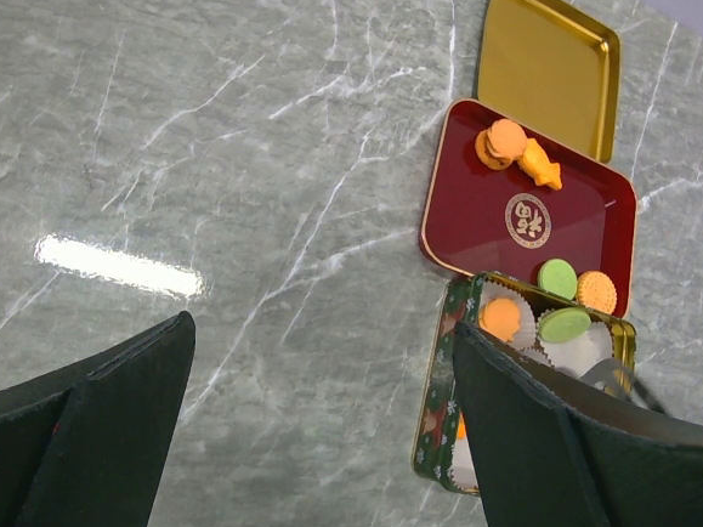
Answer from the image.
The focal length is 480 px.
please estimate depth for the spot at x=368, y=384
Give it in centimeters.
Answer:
about 38.3 cm
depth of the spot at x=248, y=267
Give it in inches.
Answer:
about 14.4 in
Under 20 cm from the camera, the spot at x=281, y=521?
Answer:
no
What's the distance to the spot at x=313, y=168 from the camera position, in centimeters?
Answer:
about 40.1 cm
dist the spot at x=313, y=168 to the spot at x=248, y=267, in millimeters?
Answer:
about 102 mm
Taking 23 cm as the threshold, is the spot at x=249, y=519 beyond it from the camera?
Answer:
yes
